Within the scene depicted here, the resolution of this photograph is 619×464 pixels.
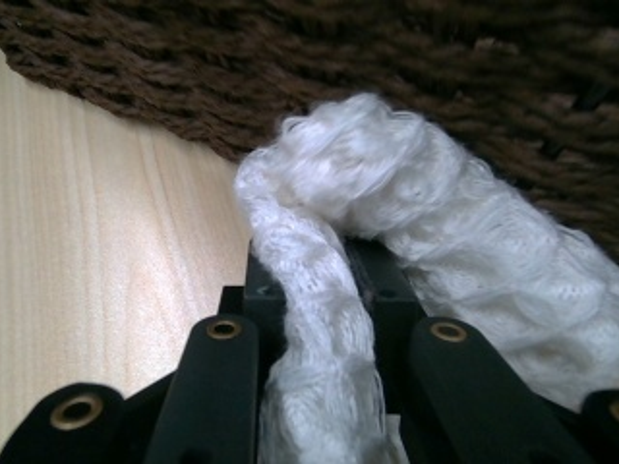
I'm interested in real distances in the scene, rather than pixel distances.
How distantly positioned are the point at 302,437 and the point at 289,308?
0.021 metres

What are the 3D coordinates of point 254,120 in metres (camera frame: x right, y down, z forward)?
(-0.014, -0.028, 0.106)

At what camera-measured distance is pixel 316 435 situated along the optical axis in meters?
0.061

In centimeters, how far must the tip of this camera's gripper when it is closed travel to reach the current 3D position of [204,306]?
3.7

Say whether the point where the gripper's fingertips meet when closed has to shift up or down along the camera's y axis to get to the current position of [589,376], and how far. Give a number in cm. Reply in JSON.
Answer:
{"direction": "down", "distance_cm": 1.9}

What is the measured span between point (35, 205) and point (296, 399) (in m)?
0.128

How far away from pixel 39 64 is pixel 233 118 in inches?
3.54

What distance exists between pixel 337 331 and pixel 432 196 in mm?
29

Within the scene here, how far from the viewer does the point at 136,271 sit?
0.131m

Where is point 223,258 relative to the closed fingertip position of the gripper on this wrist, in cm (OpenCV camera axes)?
(-2.6, 0.2, 2.0)

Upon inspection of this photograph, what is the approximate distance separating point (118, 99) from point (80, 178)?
0.032m

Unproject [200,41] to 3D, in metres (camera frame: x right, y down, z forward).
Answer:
(-0.025, -0.044, 0.094)

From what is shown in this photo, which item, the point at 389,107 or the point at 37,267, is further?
the point at 37,267

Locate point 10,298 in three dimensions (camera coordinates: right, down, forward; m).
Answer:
(-0.097, 0.022, 0.128)

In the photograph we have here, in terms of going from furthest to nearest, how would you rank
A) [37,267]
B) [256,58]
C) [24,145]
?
1. [24,145]
2. [37,267]
3. [256,58]

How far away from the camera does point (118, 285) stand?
12.9 centimetres

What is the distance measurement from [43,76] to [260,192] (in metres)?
0.130

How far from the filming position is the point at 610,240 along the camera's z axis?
7.9 cm

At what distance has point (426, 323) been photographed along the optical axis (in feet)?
0.238

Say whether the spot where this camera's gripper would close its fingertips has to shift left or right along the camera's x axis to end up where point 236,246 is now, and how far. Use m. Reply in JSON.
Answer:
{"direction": "left", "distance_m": 0.022}

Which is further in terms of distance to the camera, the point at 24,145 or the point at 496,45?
the point at 24,145

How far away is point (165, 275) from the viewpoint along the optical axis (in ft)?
0.429

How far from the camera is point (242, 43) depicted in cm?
8.8

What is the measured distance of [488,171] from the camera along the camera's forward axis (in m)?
0.077

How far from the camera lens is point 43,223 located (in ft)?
0.454

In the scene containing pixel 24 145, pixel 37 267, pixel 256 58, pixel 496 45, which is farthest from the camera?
pixel 24 145

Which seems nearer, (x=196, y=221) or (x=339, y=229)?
(x=339, y=229)
